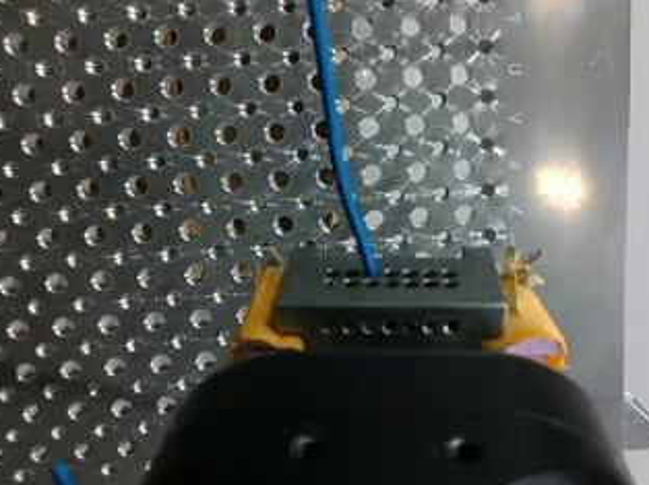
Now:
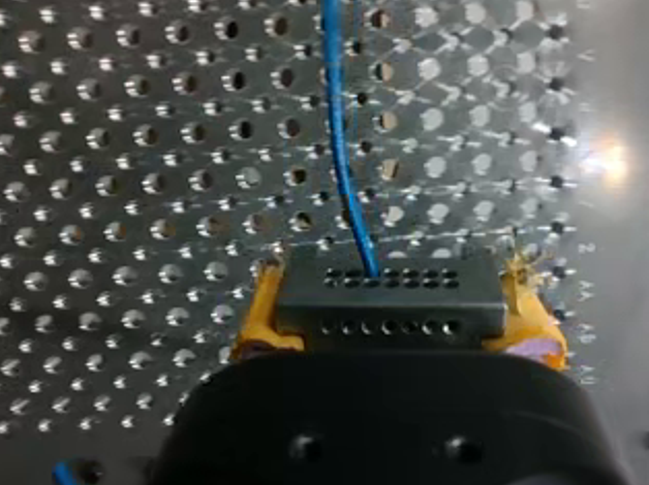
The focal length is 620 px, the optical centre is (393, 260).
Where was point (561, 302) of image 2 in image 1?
hidden
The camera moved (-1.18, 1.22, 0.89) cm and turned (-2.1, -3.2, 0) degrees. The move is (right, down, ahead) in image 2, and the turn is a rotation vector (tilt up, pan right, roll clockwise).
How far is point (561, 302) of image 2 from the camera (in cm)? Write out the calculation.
In image 1: hidden, so can't triangulate
Depth ≈ 29.1 cm
